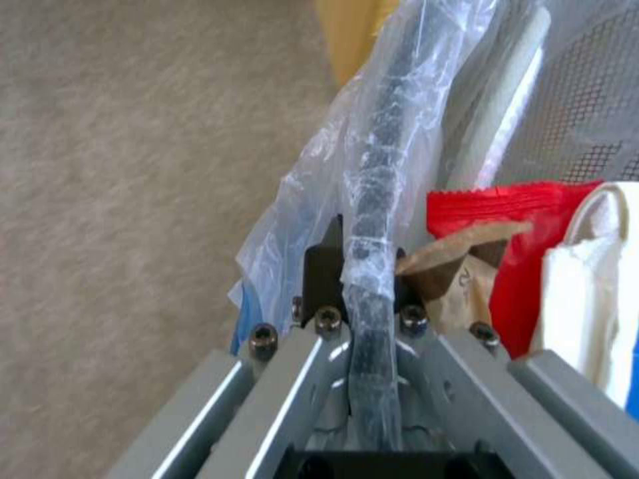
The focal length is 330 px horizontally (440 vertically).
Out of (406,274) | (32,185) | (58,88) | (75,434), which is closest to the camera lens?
(406,274)

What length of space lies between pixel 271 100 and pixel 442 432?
15.62 inches

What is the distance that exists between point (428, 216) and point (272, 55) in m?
0.39

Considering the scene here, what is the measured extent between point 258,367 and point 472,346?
0.06 m

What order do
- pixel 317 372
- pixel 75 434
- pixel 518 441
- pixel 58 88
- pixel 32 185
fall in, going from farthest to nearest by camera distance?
pixel 58 88
pixel 32 185
pixel 75 434
pixel 317 372
pixel 518 441

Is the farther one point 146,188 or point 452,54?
point 146,188

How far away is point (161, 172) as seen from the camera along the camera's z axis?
14.91 inches

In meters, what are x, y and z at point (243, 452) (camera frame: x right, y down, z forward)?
(-0.014, 0.030, 0.062)

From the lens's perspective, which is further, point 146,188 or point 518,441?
point 146,188

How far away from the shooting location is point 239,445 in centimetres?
6.4

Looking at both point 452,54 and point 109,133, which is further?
point 109,133

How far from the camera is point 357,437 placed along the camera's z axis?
10.2 cm

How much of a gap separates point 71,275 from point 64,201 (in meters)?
0.07

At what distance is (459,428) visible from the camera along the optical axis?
0.08 metres

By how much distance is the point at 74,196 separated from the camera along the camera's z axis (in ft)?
1.17

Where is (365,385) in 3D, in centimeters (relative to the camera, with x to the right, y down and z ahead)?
(1.4, 3.3, 10.1)

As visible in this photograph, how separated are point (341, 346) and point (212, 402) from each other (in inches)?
1.52

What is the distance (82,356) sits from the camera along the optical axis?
0.31 m

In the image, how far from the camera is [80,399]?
303mm

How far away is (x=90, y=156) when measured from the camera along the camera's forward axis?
371 mm

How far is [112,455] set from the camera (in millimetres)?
296

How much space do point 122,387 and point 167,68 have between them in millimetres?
295

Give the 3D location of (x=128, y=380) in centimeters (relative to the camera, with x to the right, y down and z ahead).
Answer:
(-18.5, 10.1, 31.4)
